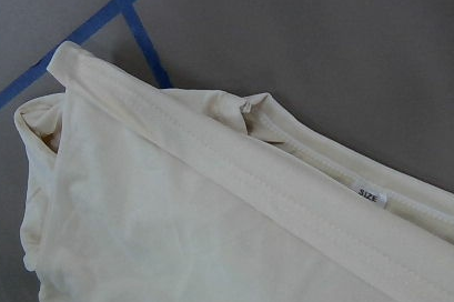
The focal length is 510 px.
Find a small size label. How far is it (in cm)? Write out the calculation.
Location: (359, 187)
Endpoints: (353, 184), (386, 202)
Size in the image = √((386 - 353)² + (202 - 184)²) = 38 px
Real size ≈ 1.9 cm
Distance = focal length · real size / size in the image = 510 · 1.9 / 38 = 25.5 cm
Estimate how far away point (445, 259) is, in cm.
25.5
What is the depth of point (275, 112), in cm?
28.4
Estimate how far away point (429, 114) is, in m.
0.249
